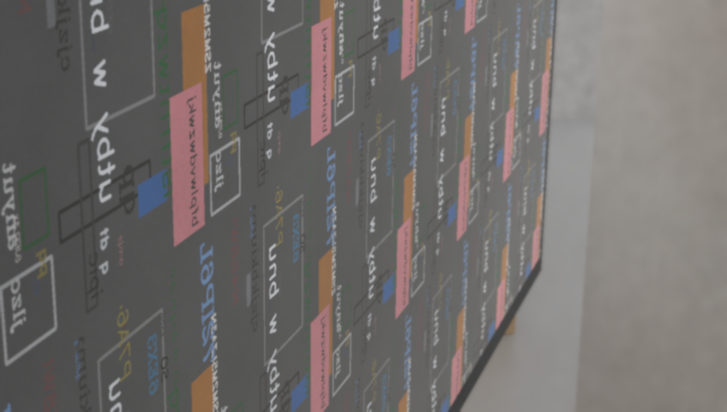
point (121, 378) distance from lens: 0.260m
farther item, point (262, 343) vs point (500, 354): Point (500, 354)
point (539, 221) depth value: 0.693m
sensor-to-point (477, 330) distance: 0.576m
